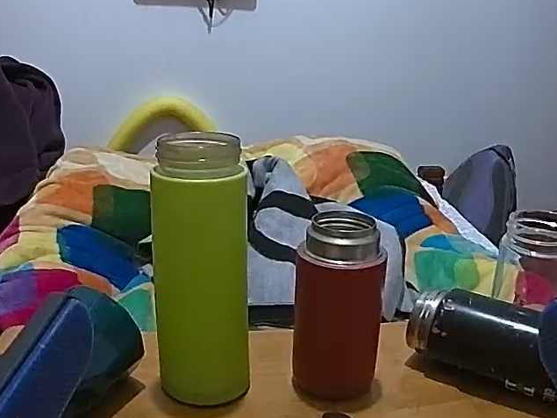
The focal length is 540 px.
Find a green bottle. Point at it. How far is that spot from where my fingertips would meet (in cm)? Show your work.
Where the fingertips would meet: at (316, 285), depth ~ 13.1 cm
Green bottle: at (196, 181), depth ~ 30.5 cm
Ahead = object depth - fingertip depth = 30.5 - 13.1 = 17.4 cm
Right of the fingertips ~ -6.9 cm
Down from the fingertips ~ -1.4 cm
Total distance = sqrt(ahead**2 + right**2 + down**2) = sqrt(17.4**2 + (-6.9)**2 + (-1.4)**2) = 18.8 cm
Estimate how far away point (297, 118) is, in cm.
193.3
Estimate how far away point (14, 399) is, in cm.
7.3
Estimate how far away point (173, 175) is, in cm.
30.8
